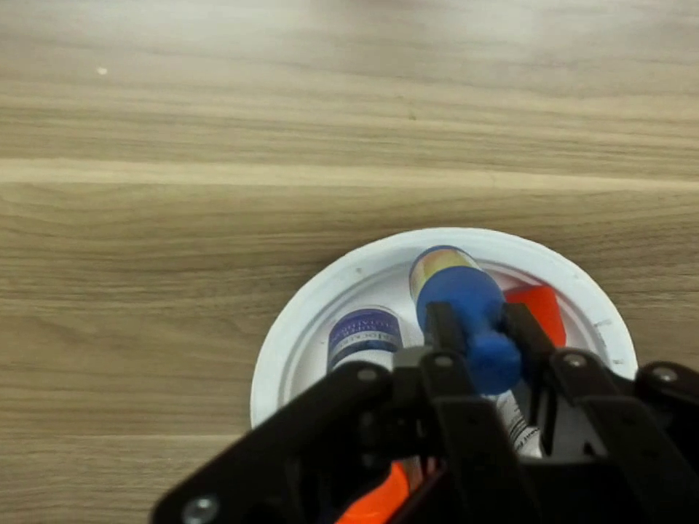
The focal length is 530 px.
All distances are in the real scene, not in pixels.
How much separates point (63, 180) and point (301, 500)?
0.252 m

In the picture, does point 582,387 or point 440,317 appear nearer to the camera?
point 582,387

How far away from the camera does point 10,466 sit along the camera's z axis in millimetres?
339

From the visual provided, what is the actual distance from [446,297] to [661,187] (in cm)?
17.7

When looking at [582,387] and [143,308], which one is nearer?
[582,387]

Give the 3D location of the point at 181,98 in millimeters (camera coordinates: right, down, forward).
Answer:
(-84, -82, 274)

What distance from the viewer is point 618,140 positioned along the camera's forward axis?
0.272 meters

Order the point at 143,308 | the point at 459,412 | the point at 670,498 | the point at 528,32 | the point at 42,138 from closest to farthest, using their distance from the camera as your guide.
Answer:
1. the point at 670,498
2. the point at 459,412
3. the point at 528,32
4. the point at 42,138
5. the point at 143,308

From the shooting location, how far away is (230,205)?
0.288 metres

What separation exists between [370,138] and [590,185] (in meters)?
0.120

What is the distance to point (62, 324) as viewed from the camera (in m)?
0.311

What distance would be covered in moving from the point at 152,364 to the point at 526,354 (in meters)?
0.241

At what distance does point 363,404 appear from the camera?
111 mm

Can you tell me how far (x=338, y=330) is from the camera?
11.23 inches

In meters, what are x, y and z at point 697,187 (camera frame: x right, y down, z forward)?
(0.187, -0.040, 0.277)

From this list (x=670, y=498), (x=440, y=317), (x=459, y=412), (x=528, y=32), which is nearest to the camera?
(x=670, y=498)

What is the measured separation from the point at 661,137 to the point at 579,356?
20.1 cm

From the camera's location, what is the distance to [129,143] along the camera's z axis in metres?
0.281

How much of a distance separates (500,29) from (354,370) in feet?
0.688

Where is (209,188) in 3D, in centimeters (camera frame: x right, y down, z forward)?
(-7.3, -3.9, 28.6)

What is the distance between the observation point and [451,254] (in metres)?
0.227

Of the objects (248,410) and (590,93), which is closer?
(590,93)

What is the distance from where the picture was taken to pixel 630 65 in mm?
261
